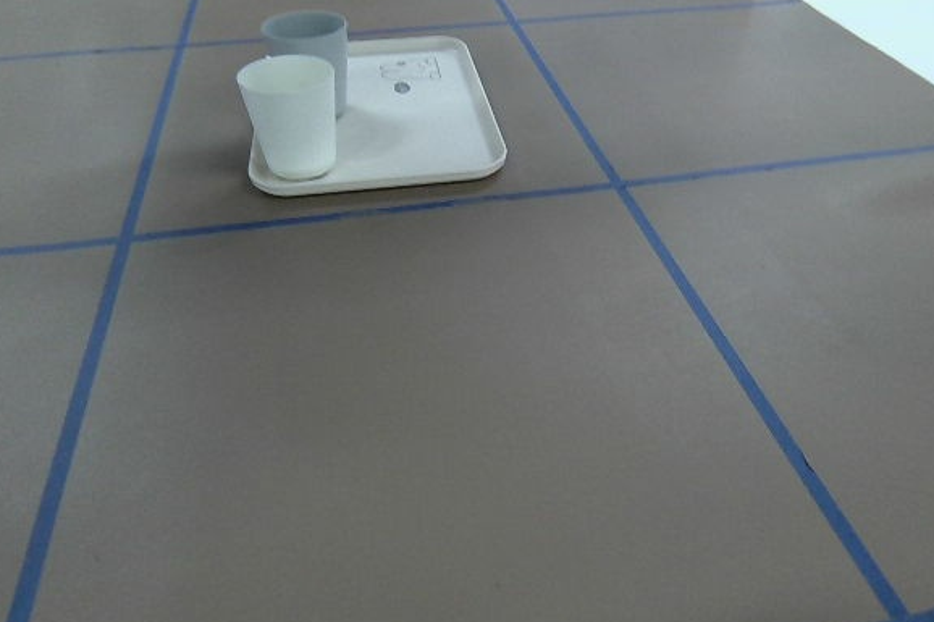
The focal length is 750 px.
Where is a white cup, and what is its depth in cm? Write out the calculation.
Location: (288, 91)
Opposite edges: (286, 55), (286, 178)
Size in the image = 178 - 55 = 123 px
Real size ≈ 10.1 cm
Distance = focal length × real size / size in the image = 750 × 10.1 / 123 = 61.6 cm
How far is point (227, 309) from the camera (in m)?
0.509
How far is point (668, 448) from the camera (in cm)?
41.8
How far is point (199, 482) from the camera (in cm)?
39.9
